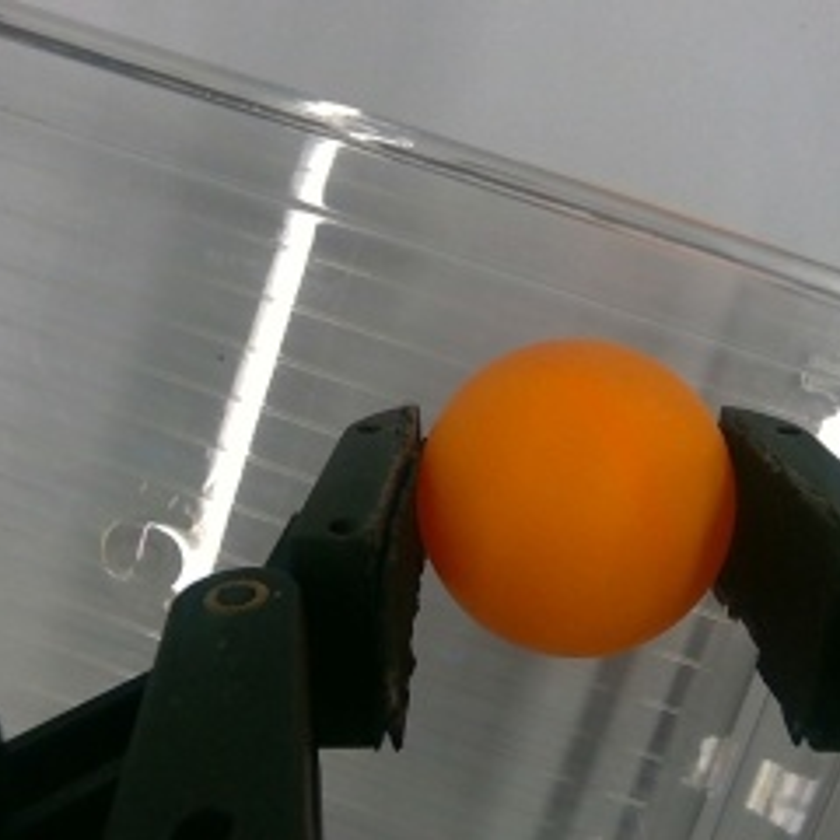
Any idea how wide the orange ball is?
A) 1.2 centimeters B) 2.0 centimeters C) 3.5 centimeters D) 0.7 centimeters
C
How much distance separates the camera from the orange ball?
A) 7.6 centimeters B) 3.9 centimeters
A
